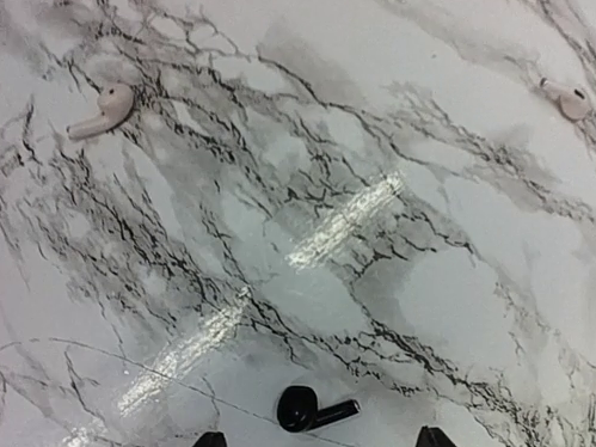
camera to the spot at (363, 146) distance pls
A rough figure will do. The camera is separated from the spot at (363, 146) by 17 cm.
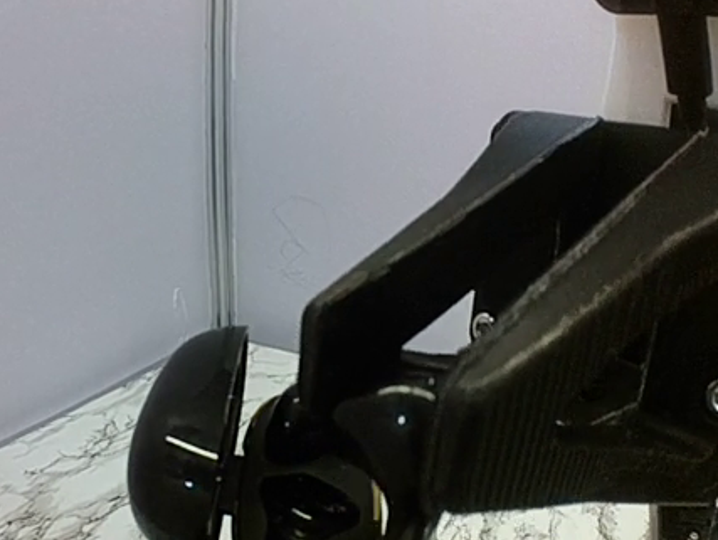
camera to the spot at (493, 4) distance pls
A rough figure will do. The camera is separated from the spot at (493, 4) by 71 cm.
